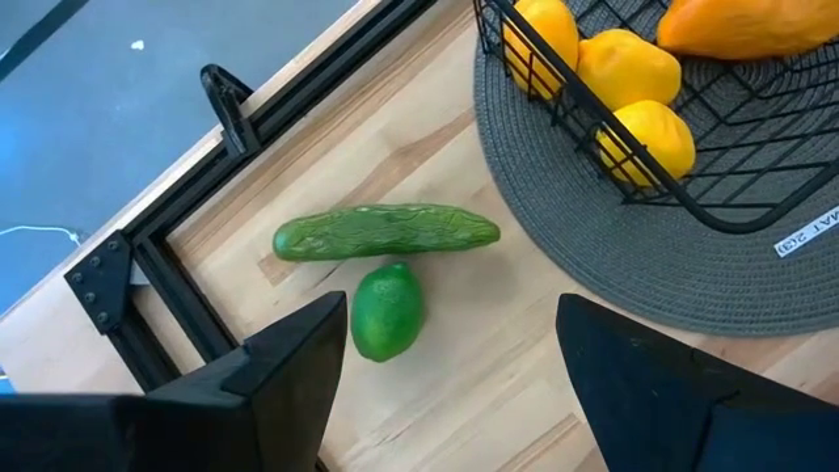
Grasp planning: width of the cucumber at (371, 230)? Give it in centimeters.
About 3.4 centimeters, judging by the image.
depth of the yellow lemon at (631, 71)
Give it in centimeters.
That's 27.0 centimeters.
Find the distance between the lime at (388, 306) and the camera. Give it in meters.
Estimated at 0.283 meters.
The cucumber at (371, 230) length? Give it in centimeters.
15.6 centimeters end to end.
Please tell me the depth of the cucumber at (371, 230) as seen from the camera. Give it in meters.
Looks like 0.295 meters.
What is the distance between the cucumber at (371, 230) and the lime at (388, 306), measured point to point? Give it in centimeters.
I get 5.4 centimeters.
